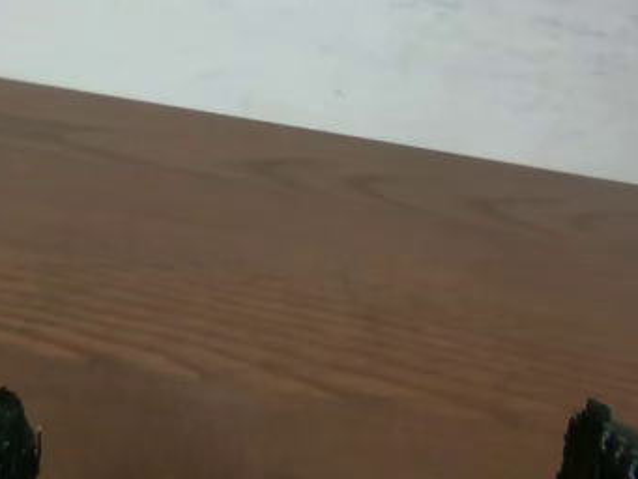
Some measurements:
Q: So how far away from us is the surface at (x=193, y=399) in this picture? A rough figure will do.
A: 0.30 m.
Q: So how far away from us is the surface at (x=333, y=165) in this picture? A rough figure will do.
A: 0.55 m.
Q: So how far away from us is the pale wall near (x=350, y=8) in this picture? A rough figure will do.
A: 0.55 m.
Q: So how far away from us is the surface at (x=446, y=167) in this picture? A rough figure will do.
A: 0.60 m.
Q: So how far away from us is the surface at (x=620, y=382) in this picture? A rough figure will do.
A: 0.37 m.
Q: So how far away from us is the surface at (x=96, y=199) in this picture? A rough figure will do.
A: 0.44 m.
